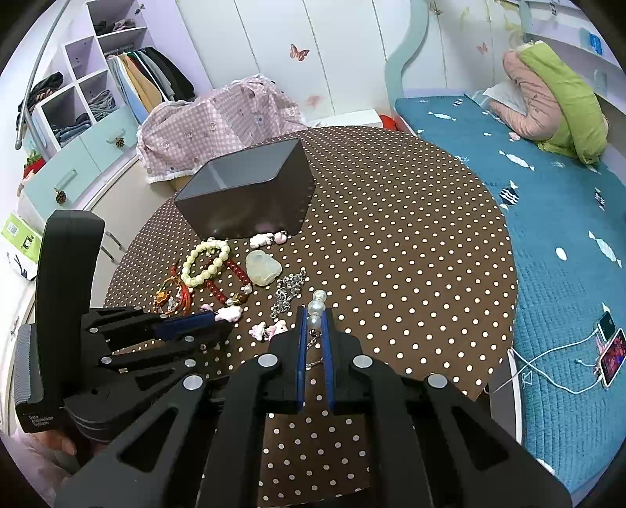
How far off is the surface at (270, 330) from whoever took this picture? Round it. ~0.18 meters
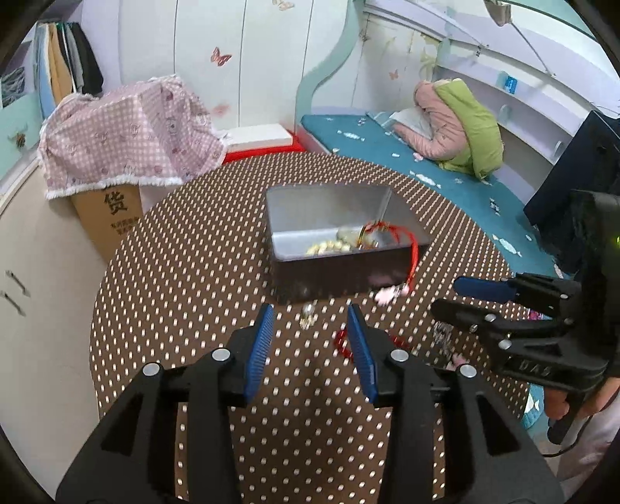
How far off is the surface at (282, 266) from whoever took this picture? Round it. ~0.17 meters
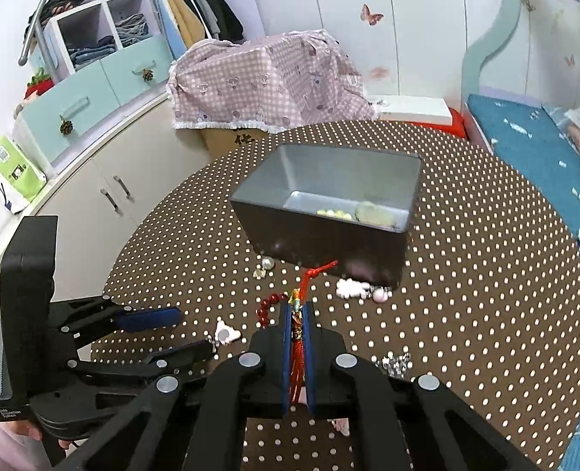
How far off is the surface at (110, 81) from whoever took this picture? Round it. ~0.72 meters
